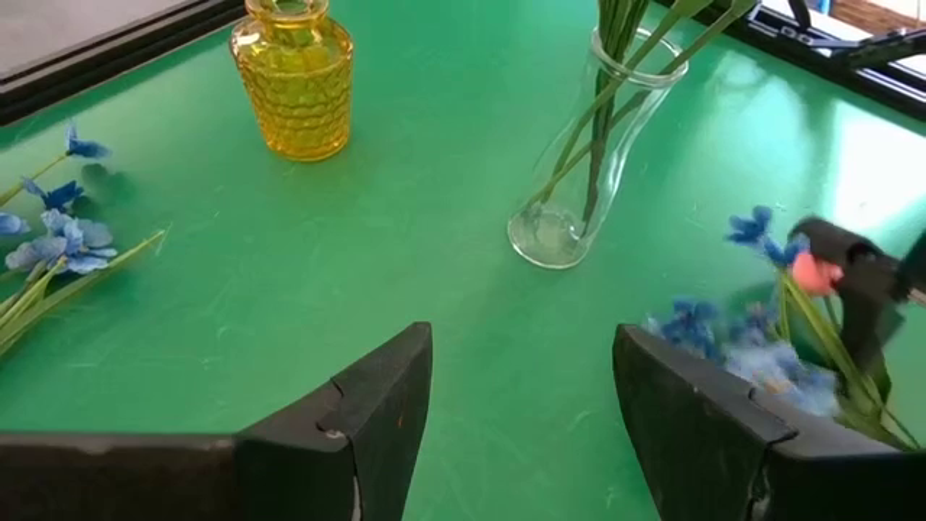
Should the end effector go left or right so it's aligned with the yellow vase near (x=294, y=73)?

left

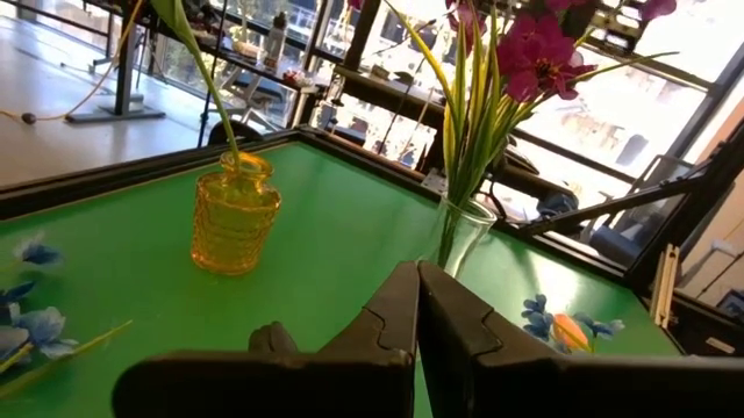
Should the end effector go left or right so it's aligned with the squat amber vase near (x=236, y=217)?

left

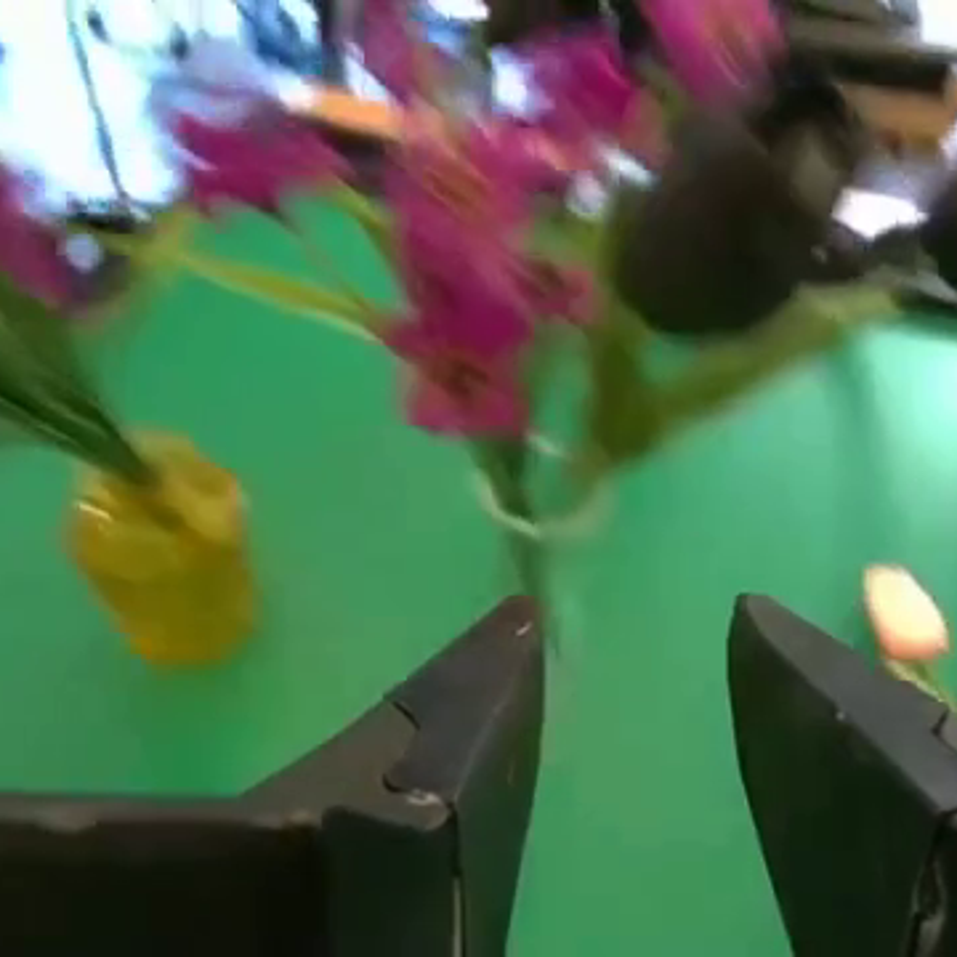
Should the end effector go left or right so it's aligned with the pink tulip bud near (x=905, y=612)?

right

